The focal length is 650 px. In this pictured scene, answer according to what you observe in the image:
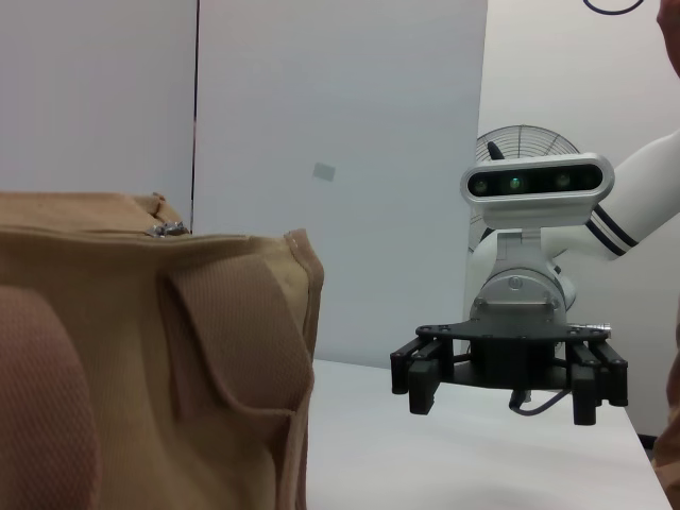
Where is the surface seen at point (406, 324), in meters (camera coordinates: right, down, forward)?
(0.102, 0.092, 0.895)

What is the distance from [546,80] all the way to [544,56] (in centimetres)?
7.5

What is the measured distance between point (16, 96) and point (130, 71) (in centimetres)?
19.6

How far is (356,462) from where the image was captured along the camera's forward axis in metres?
0.568

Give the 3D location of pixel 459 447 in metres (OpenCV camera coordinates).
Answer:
(0.119, 0.178, 0.611)

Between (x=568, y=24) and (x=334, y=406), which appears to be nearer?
(x=334, y=406)

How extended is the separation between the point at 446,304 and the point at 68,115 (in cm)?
51.7

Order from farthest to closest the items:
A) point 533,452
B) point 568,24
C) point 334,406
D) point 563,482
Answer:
point 568,24, point 334,406, point 533,452, point 563,482

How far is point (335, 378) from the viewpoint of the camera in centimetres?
84.3

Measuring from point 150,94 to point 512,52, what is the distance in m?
1.611

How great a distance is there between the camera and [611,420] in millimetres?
712

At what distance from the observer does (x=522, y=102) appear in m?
2.145

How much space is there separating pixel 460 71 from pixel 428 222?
198 mm

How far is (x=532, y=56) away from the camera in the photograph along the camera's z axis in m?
2.121

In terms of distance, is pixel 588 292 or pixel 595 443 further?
pixel 588 292

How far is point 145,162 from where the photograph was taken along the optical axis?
82.8 cm

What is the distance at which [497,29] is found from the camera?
2142mm

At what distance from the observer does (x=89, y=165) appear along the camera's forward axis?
2.362 feet

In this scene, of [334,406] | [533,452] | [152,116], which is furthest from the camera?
[152,116]

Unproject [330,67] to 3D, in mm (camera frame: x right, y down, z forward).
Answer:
(-3, -260, 886)

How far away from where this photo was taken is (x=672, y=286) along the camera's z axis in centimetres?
210.3

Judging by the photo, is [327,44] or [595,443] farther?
[327,44]

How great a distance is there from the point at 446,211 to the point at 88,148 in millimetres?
449
